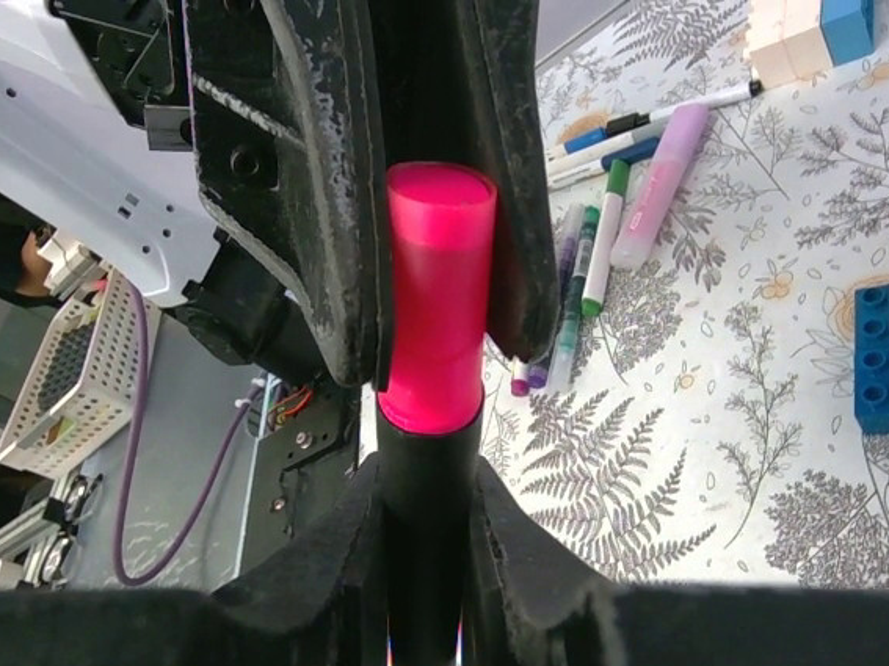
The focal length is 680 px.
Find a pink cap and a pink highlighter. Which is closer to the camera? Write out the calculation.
Pink cap: at (439, 195), depth ≈ 8.8 cm
Pink highlighter: at (689, 121), depth ≈ 42.5 cm
Comparison: 8.8 < 42.5
Answer: pink cap
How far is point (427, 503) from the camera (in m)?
0.108
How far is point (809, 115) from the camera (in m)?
0.388
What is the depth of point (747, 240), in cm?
37.5
